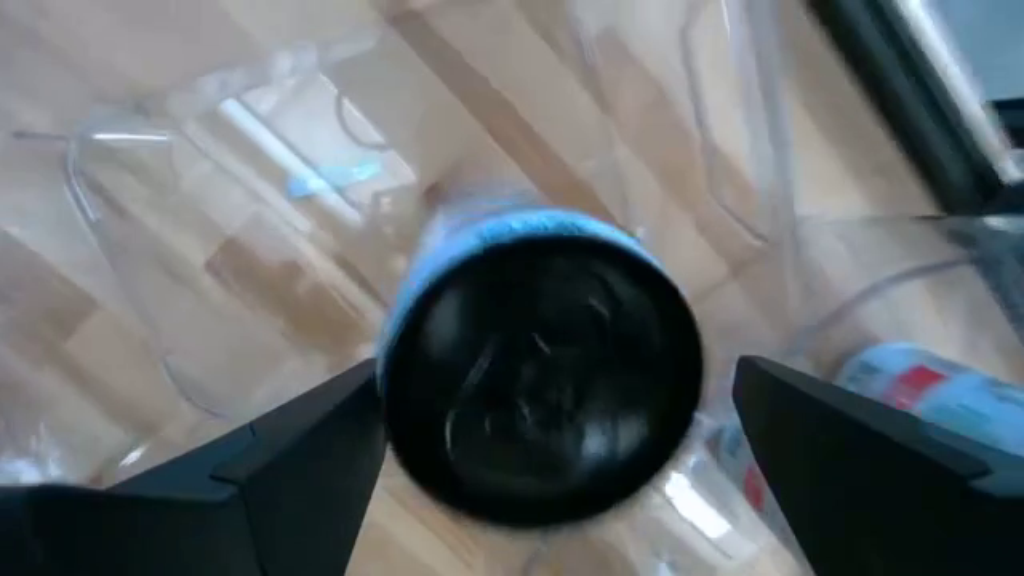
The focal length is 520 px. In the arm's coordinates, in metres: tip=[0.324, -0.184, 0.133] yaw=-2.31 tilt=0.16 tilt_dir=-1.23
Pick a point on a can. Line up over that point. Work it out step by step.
Can: at (541, 372)
Going straight down, the gripper lands at: (571, 375)
Error right in the image ≈ -0.008 m
Error up in the image ≈ 0.009 m
Image right, in the arm's axes = (cos(yaw), sin(yaw)) = (cos(-2.31), sin(-2.31)) = (-0.674, -0.739)
Image up, in the arm's axes = (-sin(yaw), cos(yaw)) = (0.739, -0.674)
Move = error right × image right + error up × image up = -0.008 × (-0.674, -0.739) + 0.009 × (0.739, -0.674) = (0.012, 0.000) m
New position = tip + move = (0.324, -0.184) + (0.012, 0.000) = (0.336, -0.184) m
Distance to move = √(0.012² + 0.000²) = 0.012 m
Lined up before the move (within 0.02 m)? 0.012 < 0.02, so yes
